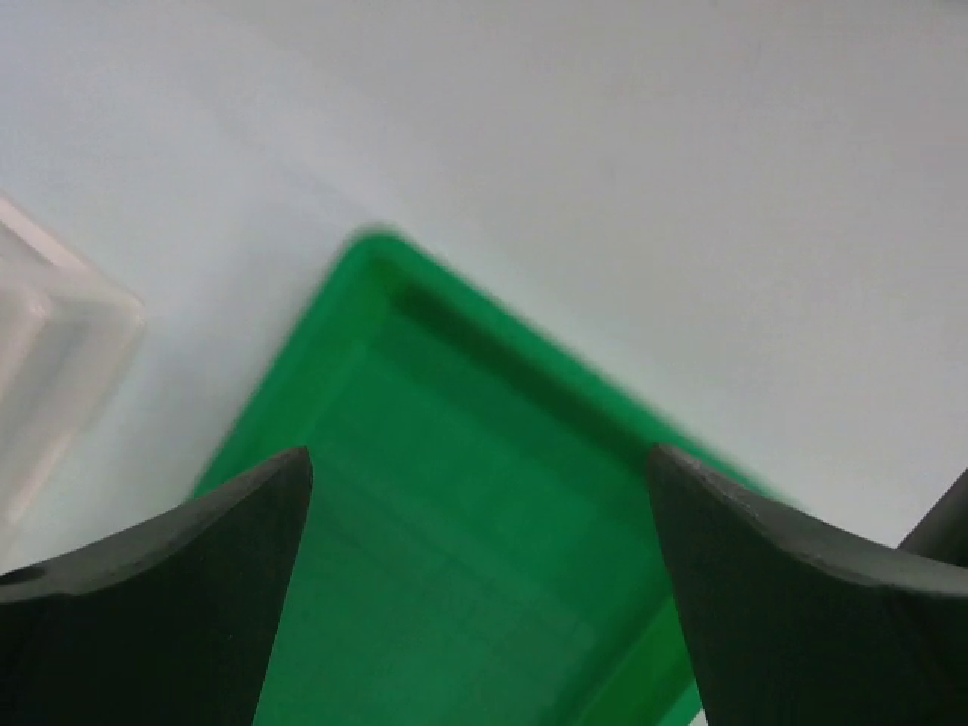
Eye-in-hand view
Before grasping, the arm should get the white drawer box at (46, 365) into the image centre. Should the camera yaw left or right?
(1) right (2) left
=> (2)
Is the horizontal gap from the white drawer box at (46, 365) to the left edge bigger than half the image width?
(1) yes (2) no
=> (2)
